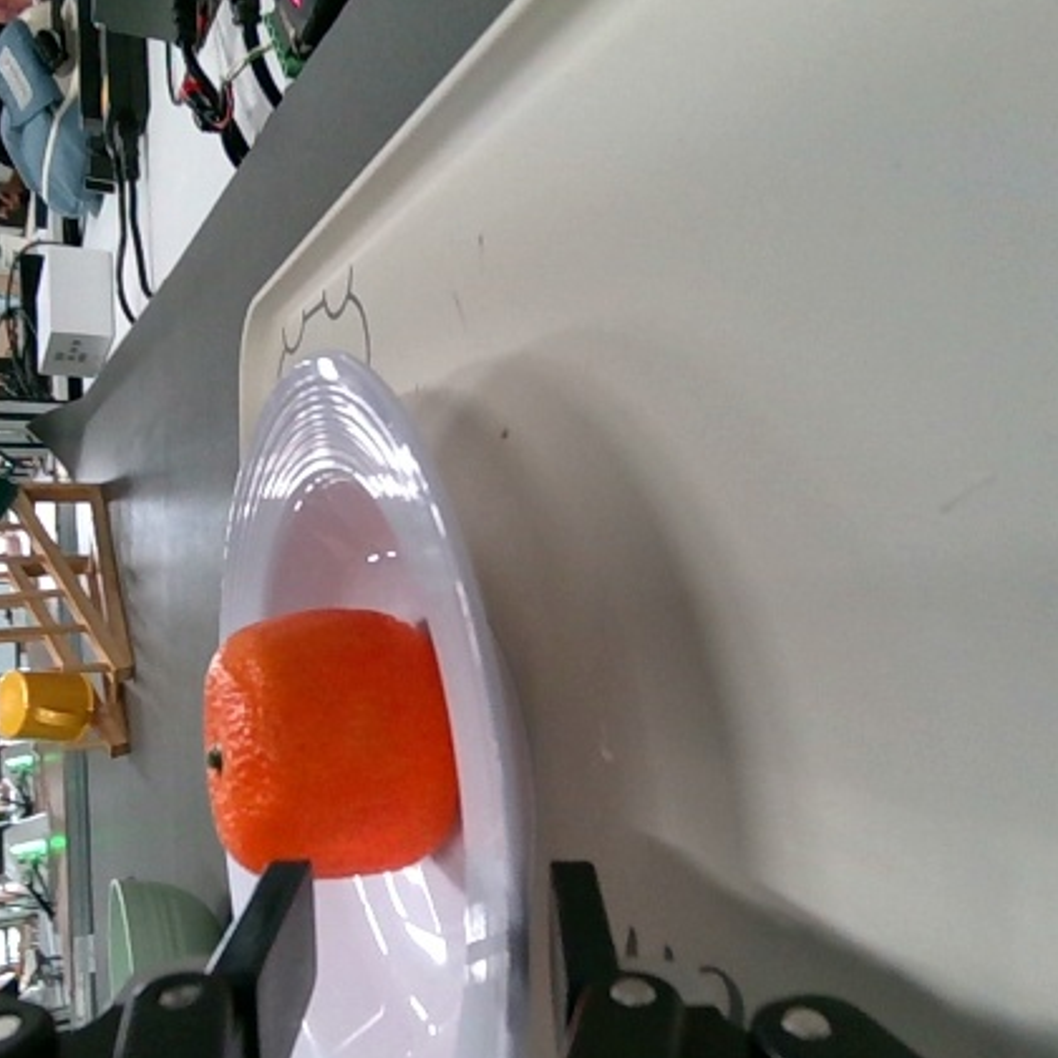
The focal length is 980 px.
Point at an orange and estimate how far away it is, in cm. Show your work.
Position in the image: (333, 744)
Edges: (314, 609), (344, 877)
Apparent size = sqrt((344 - 314)^2 + (877 - 609)^2) = 270 px
Actual size: about 6.0 cm
Depth = focal length * actual size / apparent size = 980 * 6.0 / 270 = 21.8 cm
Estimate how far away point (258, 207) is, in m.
0.427
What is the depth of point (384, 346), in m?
0.281
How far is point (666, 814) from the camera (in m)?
0.166
